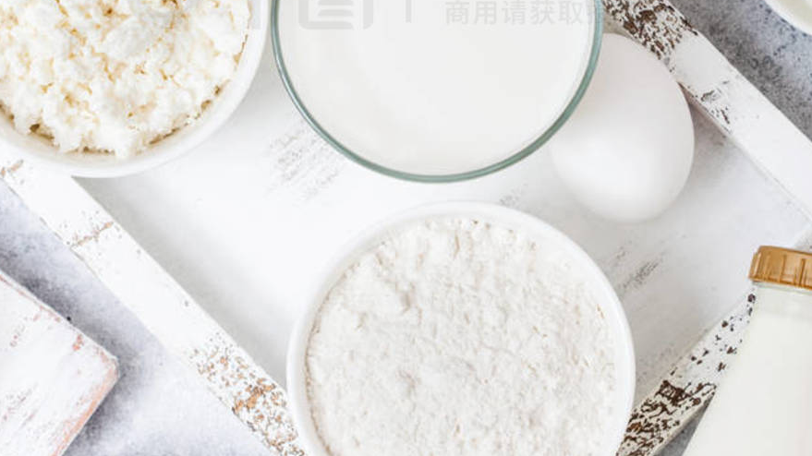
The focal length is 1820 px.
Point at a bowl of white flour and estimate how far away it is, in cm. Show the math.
Pixel: (462, 374)
Edges: (296, 425), (625, 326)
Size in pixels = √((625 - 296)² + (425 - 326)²) = 344 px
True size ≈ 10.3 cm
Distance = focal length × true size / size in pixels = 1820 × 10.3 / 344 = 54.5 cm
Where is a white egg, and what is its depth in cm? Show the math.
Pixel: (626, 136)
Edges: (619, 222), (635, 41)
Size in pixels = √((635 - 619)² + (222 - 41)²) = 182 px
True size ≈ 5.4 cm
Distance = focal length × true size / size in pixels = 1820 × 5.4 / 182 = 54.0 cm
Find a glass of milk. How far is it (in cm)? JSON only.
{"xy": [435, 17], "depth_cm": 53.8}
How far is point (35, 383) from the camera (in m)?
0.597
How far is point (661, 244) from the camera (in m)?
0.570
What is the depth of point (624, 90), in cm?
54.4
